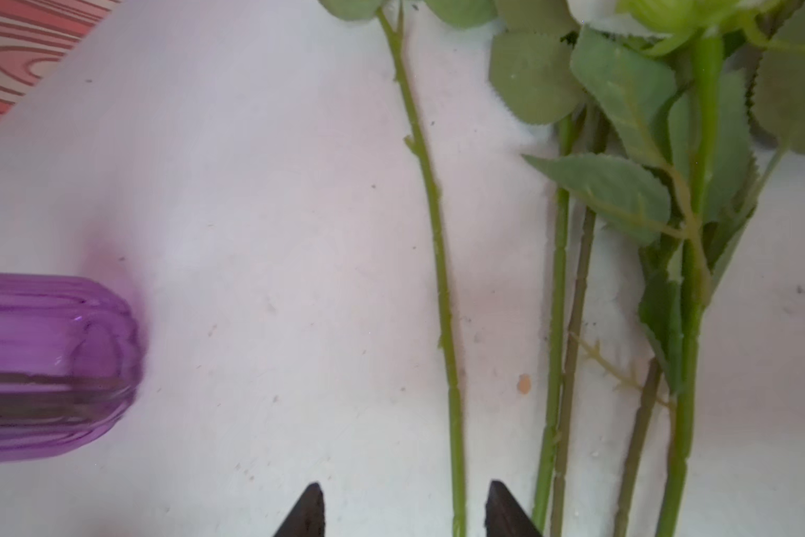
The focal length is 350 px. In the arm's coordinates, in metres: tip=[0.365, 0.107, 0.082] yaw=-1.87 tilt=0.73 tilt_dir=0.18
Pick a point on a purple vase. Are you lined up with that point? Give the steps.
Purple vase: pixel (27, 355)
Spot straight below the gripper: (452, 446)
Gap right in the picture ≈ -0.213 m
Gap up in the picture ≈ 0.040 m
Picture right, in the arm's axes = (cos(yaw), sin(yaw)) = (cos(-1.87), sin(-1.87)) = (-0.295, -0.956)
Picture up, in the arm's axes = (-sin(yaw), cos(yaw)) = (0.956, -0.295)
Move = gap right × picture right + gap up × picture up = -0.213 × (-0.295, -0.956) + 0.040 × (0.956, -0.295) = (0.101, 0.192) m
Target = tip + move = (0.365, 0.107) + (0.101, 0.192) = (0.466, 0.299) m
Length of the move = √(0.101² + 0.192²) = 0.217 m
Lined up (within 0.02 m)? 0.217 ≥ 0.02, so no
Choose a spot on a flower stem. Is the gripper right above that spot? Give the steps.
Flower stem: pixel (395, 34)
Spot straight below the gripper: (452, 446)
Gap right in the picture ≈ -0.023 m
Gap up in the picture ≈ 0.200 m
Picture right, in the arm's axes = (cos(yaw), sin(yaw)) = (cos(-1.87), sin(-1.87)) = (-0.295, -0.956)
Picture up, in the arm's axes = (-sin(yaw), cos(yaw)) = (0.956, -0.295)
Move = gap right × picture right + gap up × picture up = -0.023 × (-0.295, -0.956) + 0.200 × (0.956, -0.295) = (0.198, -0.037) m
Target = tip + move = (0.365, 0.107) + (0.198, -0.037) = (0.563, 0.070) m
Length of the move = √(0.198² + (-0.037)²) = 0.201 m
Lined up (within 0.02 m)? 0.201 ≥ 0.02, so no
